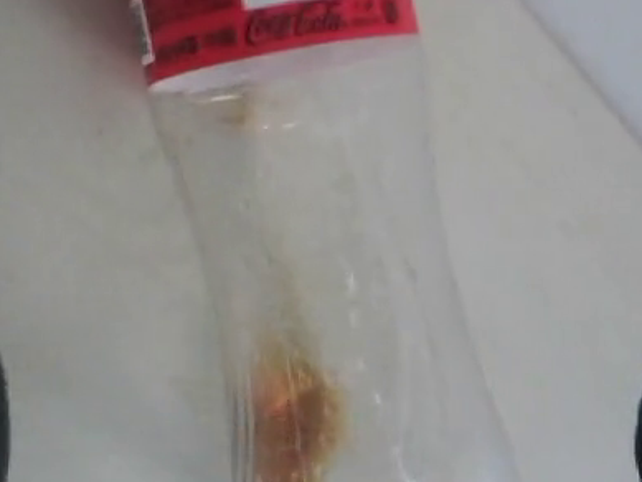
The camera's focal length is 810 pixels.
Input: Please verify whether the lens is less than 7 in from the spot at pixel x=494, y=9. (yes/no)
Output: No.
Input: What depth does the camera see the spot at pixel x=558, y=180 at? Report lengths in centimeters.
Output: 28.6 cm.
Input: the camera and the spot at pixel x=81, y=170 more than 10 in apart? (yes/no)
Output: No.
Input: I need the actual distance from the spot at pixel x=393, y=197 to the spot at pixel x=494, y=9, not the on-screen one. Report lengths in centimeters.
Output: 8.2 cm.
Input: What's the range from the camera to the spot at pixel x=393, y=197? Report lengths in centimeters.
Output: 24.1 cm.
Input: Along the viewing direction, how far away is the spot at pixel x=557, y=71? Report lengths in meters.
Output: 0.289 m.
